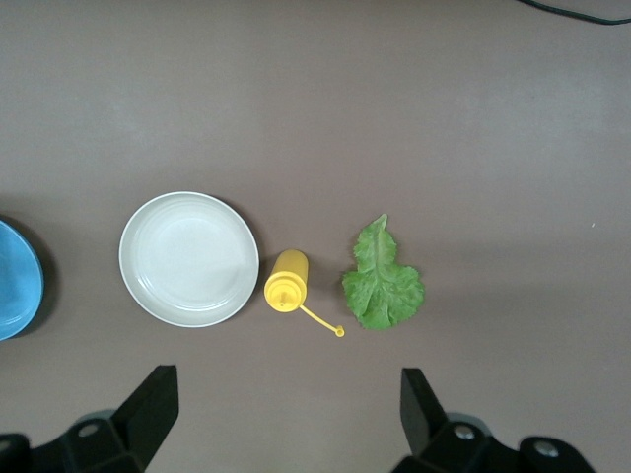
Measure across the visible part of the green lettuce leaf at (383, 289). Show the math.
Physical size ≈ 14.0 cm
Opposite edges: (357, 242), (401, 321)
Apparent size = √((401 - 357)² + (321 - 242)²) = 90 px
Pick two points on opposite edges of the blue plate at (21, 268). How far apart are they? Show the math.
Physical size ≈ 14.1 cm
Opposite edges: (21, 236), (21, 330)
Apparent size = 330 - 236 = 94 px
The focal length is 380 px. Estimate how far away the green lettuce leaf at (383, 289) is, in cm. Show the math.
Distance = focal length × physical size / apparent size = 380 × 14.0 / 90 = 59.1 cm
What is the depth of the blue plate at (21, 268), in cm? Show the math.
Distance = focal length × physical size / apparent size = 380 × 14.1 / 94 = 57.0 cm
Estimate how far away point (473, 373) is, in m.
0.600
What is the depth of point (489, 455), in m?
0.099
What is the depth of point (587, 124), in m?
0.534
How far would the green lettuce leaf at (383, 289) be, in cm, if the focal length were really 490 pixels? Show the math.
Distance = focal length × physical size / apparent size = 490 × 14.0 / 90 = 76.2 cm
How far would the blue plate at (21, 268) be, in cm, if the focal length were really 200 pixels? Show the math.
Distance = focal length × physical size / apparent size = 200 × 14.1 / 94 = 30.0 cm
